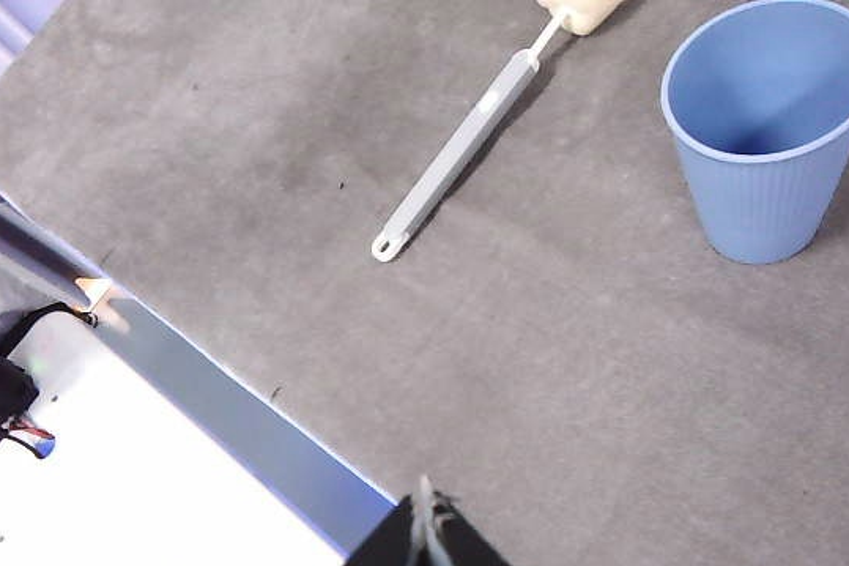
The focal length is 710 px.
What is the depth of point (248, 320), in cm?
48.9
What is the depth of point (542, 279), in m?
0.418
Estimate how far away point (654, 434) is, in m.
0.362
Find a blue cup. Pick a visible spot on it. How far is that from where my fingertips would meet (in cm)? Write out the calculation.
Where the fingertips would meet: pixel (424, 513), depth ≈ 13.4 cm
Blue cup: pixel (771, 85), depth ≈ 31.9 cm
Forward = object depth - fingertip depth = 31.9 - 13.4 = 18.5 cm
Right of the fingertips ≈ 15.5 cm
Down from the fingertips ≈ -15.6 cm
Distance = √(forward² + right² + down²) = √(18.5² + 15.5² + (-15.6)²) = 28.7 cm
